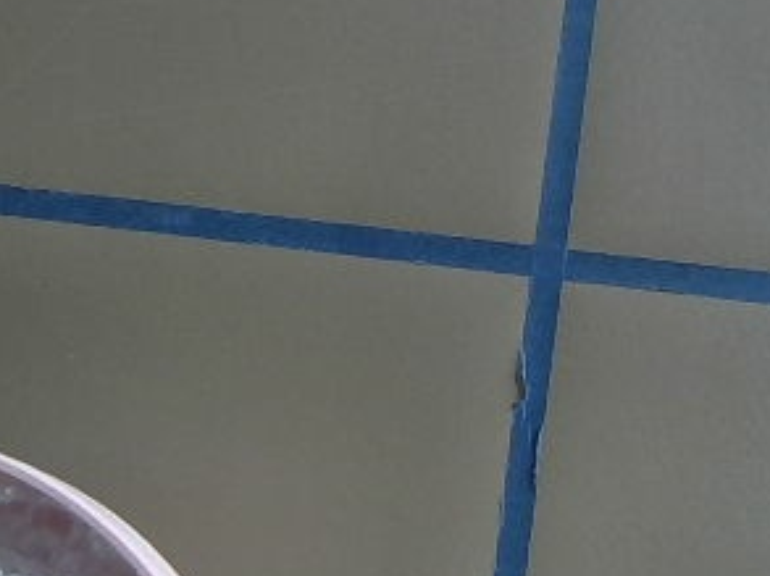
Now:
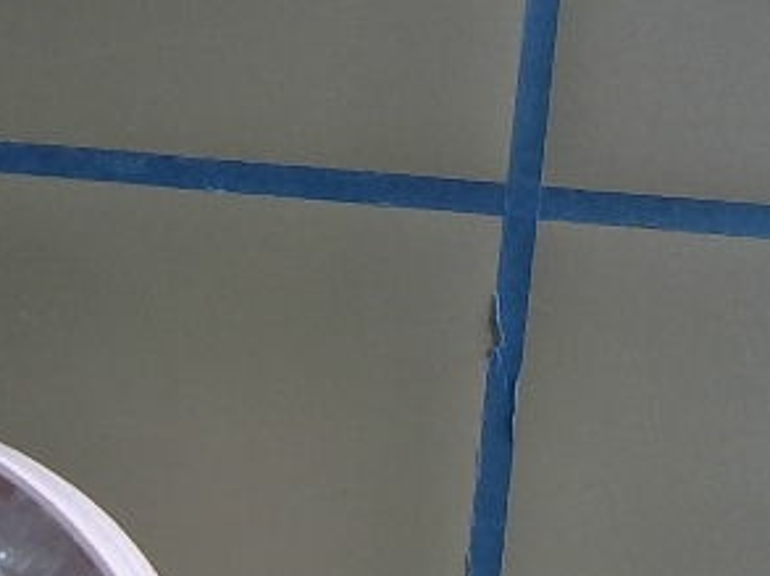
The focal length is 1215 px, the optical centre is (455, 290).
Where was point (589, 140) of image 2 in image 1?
[613, 208]
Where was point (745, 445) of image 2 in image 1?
[753, 499]
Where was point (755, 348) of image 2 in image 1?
[765, 408]
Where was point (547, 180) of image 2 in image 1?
[572, 243]
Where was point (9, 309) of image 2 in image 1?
[56, 351]
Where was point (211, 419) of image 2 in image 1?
[247, 462]
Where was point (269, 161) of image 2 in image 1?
[310, 218]
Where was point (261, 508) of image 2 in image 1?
[293, 548]
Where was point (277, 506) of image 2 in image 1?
[308, 546]
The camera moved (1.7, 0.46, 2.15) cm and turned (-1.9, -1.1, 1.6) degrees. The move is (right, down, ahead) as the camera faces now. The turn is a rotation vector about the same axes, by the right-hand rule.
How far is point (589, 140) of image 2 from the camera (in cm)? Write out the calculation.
In image 1: (613, 208)
Lens distortion: small
With the camera's turn undone = (613, 208) rotated by (1.9, 1.1, -1.6) degrees = (634, 162)
Disparity in x = 634 - 589 = 45 px
Pixels from centre = 634 - 455 = 179 px
Depth = (focal length × move right - pixels from centre × move ahead) / disparity = (1215 × 1.7 - 179 × 2.15) / 45 = (2065.5 - 384.85) / 45 = 1680.65 / 45 = 37.3 cm
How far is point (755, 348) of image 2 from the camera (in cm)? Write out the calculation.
In image 1: (765, 408)
Lens distortion: small
With the camera's turn undone = (765, 408) rotated by (1.9, 1.1, -1.6) degrees = (792, 359)
Disparity in x = 792 - 755 = 37 px
Pixels from centre = 792 - 455 = 337 px
Depth = (focal length × move right - pixels from centre × move ahead) / disparity = (1215 × 1.7 - 337 × 2.15) / 37 = (2065.5 - 724.55) / 37 = 1340.95 / 37 = 36.2 cm
